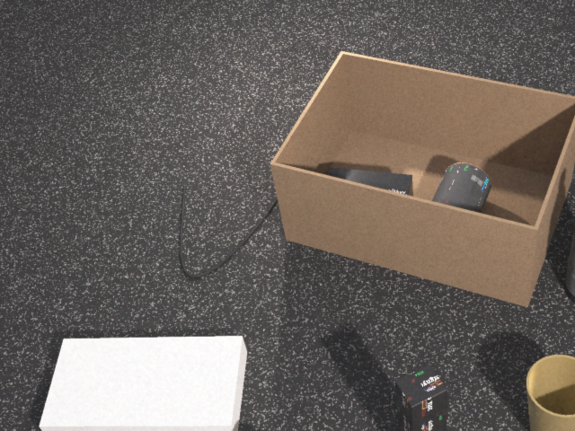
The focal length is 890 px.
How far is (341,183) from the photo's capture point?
121.6cm

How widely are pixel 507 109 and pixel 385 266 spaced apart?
0.986 ft

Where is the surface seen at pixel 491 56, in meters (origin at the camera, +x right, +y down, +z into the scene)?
(0.372, -0.290, 1.602)

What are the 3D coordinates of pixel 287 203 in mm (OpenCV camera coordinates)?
(-1, -18, 1307)

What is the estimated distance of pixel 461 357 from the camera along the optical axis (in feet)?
3.94

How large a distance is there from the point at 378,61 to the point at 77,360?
63.1cm

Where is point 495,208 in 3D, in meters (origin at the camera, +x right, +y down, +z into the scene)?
(0.322, -0.010, 1.362)

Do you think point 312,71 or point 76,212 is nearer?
point 76,212

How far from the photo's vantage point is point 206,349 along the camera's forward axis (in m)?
1.22

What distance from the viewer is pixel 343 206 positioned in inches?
49.30

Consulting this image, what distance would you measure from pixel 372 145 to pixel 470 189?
0.24 meters

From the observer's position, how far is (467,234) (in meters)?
1.18

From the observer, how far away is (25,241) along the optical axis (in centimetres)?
145.3

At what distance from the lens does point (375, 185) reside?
1.33m

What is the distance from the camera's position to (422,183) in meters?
1.42

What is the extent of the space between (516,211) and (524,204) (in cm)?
2.0

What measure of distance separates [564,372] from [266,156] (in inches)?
25.33

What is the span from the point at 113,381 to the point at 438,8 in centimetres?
96.5

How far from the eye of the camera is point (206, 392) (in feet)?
3.84
